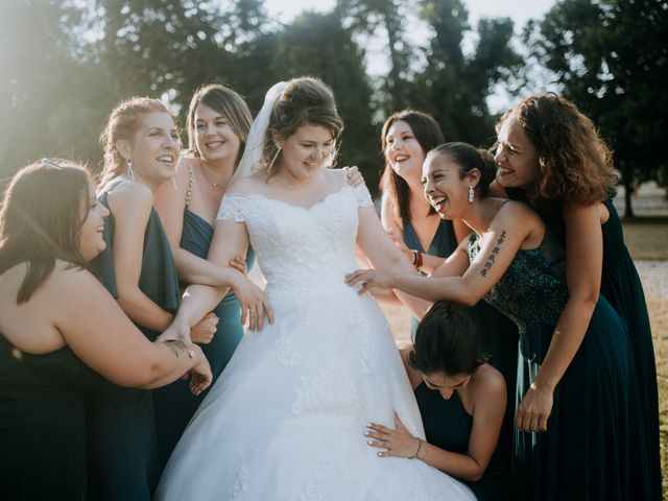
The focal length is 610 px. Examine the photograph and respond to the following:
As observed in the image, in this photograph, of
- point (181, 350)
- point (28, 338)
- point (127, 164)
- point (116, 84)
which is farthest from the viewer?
point (116, 84)

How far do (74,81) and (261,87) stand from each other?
8.58 metres

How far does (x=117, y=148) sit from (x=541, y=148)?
7.96 ft

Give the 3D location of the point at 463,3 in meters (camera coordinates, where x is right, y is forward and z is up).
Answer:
(7.07, 33.28, 13.42)

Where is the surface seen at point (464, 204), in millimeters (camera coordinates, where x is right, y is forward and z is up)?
(792, 3701, 281)

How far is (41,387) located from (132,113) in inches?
69.6

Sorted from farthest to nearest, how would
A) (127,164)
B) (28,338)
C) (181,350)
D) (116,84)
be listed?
(116,84)
(127,164)
(181,350)
(28,338)

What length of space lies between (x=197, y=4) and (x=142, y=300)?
29.7 metres

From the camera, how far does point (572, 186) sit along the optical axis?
304cm

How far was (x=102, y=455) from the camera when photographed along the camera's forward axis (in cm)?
295

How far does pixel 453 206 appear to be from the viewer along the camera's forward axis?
146 inches

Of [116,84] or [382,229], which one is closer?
[382,229]

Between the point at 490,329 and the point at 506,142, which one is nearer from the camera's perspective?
the point at 506,142

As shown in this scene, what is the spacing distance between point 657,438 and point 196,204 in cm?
330

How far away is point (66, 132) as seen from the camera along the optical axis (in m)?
25.6

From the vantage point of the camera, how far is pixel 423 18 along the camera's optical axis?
102ft

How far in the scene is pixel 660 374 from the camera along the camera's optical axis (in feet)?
25.1

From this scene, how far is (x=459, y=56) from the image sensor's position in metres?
33.3

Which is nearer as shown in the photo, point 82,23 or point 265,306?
point 265,306

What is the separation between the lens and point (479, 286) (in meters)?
3.31

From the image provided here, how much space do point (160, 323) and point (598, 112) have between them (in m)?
31.9

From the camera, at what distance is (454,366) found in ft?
10.7

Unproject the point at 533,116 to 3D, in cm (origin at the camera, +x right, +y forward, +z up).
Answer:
(104, 317, 70)
